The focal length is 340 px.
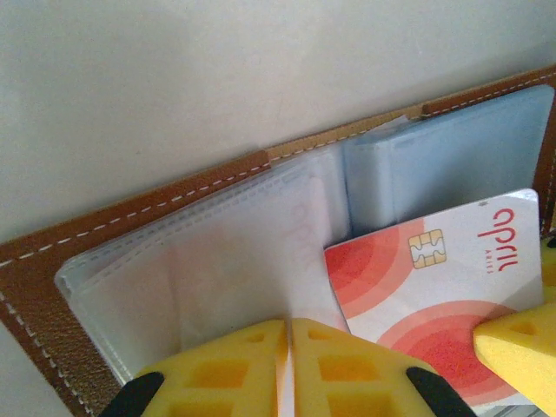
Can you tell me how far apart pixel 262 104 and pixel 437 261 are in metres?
0.061

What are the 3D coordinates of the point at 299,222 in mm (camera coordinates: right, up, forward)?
(5, -4, 82)

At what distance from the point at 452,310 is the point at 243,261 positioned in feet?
0.213

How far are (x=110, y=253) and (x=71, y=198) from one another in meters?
0.013

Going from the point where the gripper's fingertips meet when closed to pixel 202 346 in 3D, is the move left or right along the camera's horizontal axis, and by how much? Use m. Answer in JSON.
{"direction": "left", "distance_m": 0.018}

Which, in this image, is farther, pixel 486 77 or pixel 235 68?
pixel 486 77

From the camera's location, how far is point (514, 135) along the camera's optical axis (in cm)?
9.7

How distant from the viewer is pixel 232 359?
0.070 meters

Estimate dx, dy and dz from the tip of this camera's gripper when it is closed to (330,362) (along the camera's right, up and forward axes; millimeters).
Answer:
(9, 3, -23)

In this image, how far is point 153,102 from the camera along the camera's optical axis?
65mm

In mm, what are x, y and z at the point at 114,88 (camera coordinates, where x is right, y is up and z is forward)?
(-30, 22, 62)

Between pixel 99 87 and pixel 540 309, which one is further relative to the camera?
pixel 540 309

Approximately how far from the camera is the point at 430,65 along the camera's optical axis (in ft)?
0.294

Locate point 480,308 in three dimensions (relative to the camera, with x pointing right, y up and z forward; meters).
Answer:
(0.059, -0.029, 0.098)

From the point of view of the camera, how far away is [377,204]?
0.085 m

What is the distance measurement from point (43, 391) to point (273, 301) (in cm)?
5.4

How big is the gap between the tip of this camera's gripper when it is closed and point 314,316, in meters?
0.010

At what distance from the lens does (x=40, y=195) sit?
0.206 feet

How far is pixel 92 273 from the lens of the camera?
0.067 metres

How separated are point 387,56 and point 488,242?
0.177ft

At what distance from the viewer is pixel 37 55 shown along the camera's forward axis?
2.19 inches

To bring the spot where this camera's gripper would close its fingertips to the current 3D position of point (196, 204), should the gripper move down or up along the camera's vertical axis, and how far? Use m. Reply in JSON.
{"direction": "up", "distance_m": 0.036}

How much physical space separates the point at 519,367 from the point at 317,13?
4.11 inches

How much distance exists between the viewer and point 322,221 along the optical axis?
85 millimetres

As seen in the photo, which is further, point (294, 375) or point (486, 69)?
point (486, 69)
